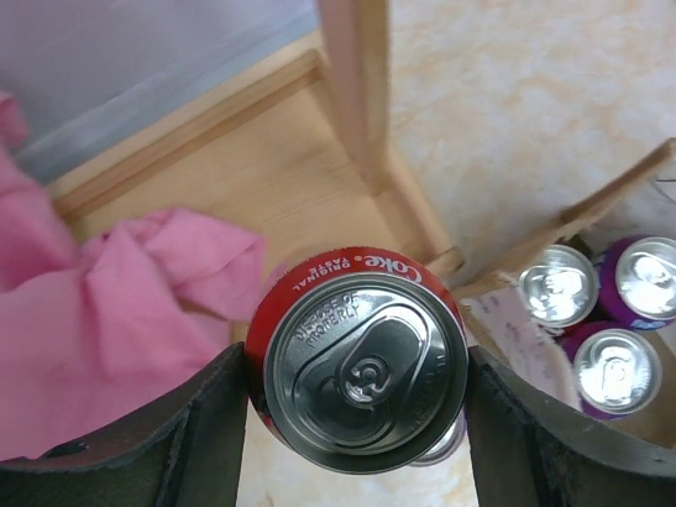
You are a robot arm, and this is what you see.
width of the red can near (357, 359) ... 2.3 inches
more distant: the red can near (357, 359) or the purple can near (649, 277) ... the purple can
